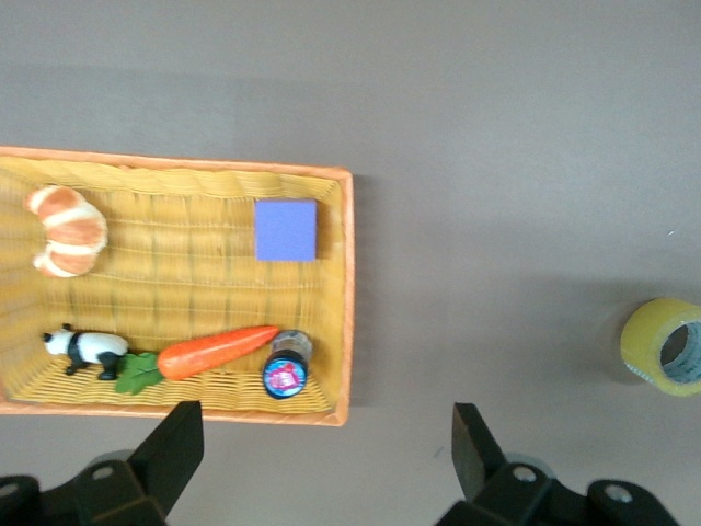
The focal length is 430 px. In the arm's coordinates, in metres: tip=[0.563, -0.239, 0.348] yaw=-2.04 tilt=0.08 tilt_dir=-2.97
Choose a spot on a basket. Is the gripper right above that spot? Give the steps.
Basket: at (176, 276)
Where the gripper would land: (330, 281)
Gap right in the picture: about -0.182 m
Gap up in the picture: about 0.003 m
Picture right, in the arm's axes = (cos(yaw), sin(yaw)) = (cos(-2.04), sin(-2.04)) = (-0.452, -0.892)
Picture up, in the arm's axes = (-sin(yaw), cos(yaw)) = (0.892, -0.452)
Move = gap right * picture right + gap up * picture up = -0.182 * (-0.452, -0.892) + 0.003 * (0.892, -0.452) = (0.085, 0.161) m
Target = tip + move = (0.563, -0.239) + (0.085, 0.161) = (0.648, -0.078) m
Length of the move = sqrt(0.085^2 + 0.161^2) = 0.182 m
Lined up (within 0.02 m)? 0.182 >= 0.02, so no
